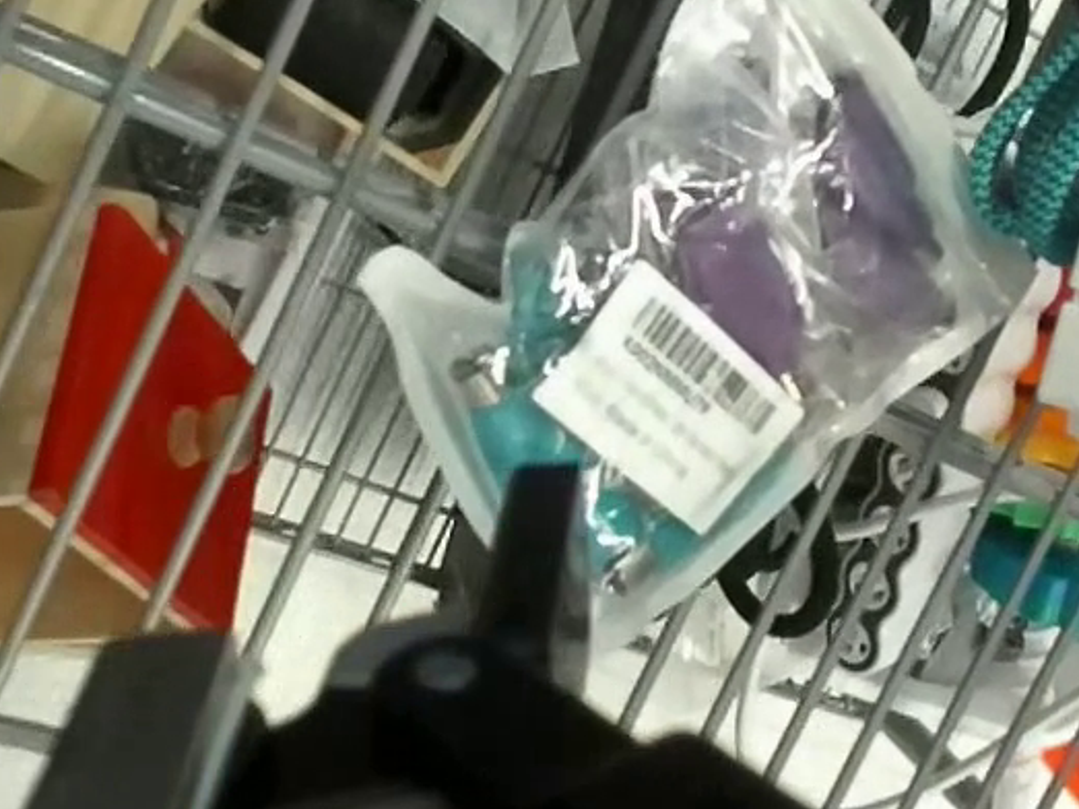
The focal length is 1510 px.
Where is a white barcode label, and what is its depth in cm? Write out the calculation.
Location: (659, 393)
Edges: (613, 467), (722, 335)
Span in pixels = √((722 - 613)² + (467 - 335)²) = 171 px
Physical span ≈ 3.2 cm
Depth = focal length · physical span / span in pixels = 1510 · 3.2 / 171 = 28.3 cm
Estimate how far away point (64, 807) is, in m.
0.097
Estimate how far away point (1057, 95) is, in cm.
31.8
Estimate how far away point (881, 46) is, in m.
0.311
